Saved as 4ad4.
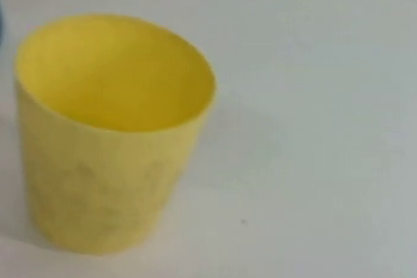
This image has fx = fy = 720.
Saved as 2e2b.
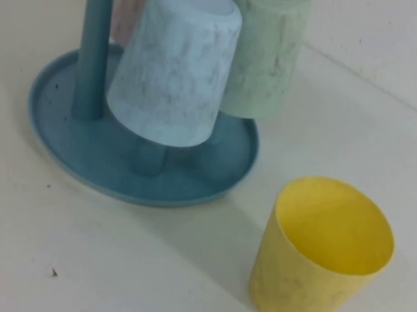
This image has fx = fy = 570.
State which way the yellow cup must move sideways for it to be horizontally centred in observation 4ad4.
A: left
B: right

B: right

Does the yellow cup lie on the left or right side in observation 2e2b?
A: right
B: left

A: right

